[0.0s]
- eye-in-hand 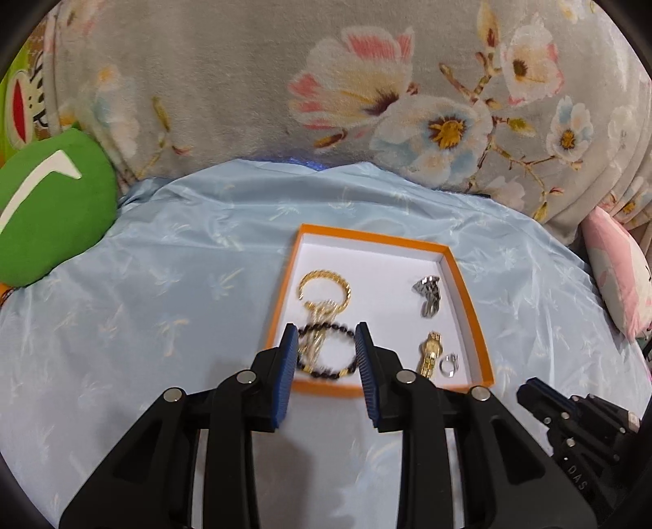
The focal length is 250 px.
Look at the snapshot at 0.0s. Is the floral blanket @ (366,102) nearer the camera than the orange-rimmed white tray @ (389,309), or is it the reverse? orange-rimmed white tray
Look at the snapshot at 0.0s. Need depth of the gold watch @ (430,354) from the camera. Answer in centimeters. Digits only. 22.3
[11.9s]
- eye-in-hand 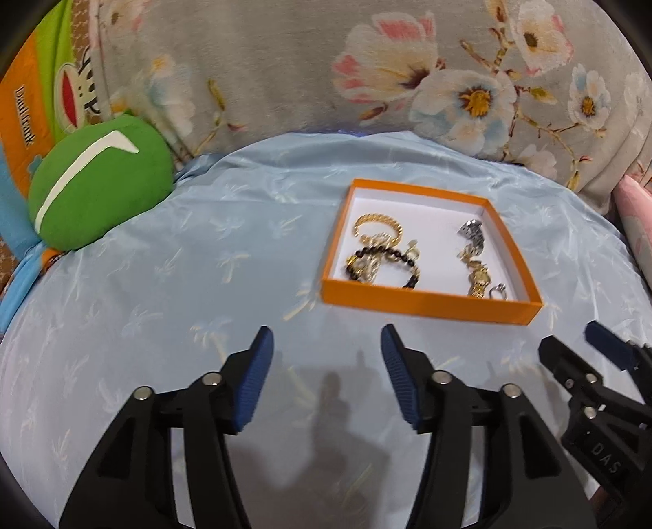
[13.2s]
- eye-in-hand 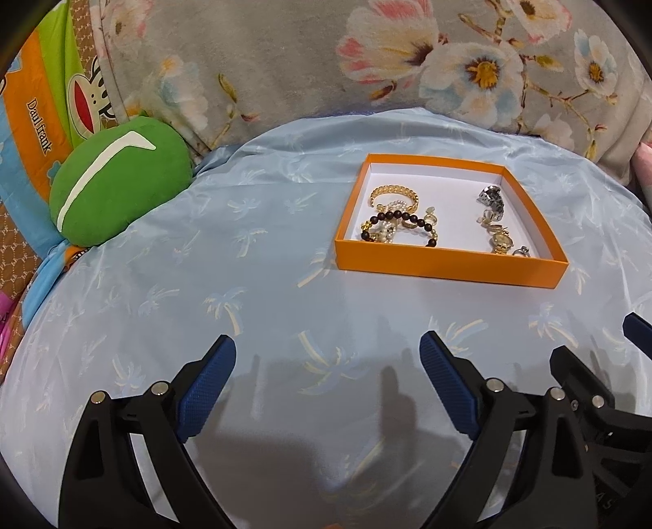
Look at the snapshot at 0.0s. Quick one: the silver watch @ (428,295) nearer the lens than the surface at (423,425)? Nope.
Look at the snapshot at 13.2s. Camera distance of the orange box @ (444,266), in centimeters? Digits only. 17.7
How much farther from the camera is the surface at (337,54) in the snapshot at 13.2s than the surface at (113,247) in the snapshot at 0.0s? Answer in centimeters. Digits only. 4.2
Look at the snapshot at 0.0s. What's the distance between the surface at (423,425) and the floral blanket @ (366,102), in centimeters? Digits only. 39.0
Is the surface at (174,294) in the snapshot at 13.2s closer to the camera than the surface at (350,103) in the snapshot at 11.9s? Yep.
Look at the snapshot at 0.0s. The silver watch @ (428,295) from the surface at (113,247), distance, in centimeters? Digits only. 44.0
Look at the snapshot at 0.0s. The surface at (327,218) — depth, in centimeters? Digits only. 34.8
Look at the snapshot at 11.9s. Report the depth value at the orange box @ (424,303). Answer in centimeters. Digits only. 19.0
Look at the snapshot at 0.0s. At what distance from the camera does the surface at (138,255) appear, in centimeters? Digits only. 27.4
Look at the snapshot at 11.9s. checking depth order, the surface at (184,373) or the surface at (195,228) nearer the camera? surface at (184,373)
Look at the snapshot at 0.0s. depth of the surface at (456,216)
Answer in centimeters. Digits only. 35.5
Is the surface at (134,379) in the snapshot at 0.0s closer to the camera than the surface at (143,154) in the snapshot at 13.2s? Yep.
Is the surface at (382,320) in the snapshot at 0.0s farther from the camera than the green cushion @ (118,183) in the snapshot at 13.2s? Nope.
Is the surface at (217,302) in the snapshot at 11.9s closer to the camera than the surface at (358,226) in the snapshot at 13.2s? Yep.
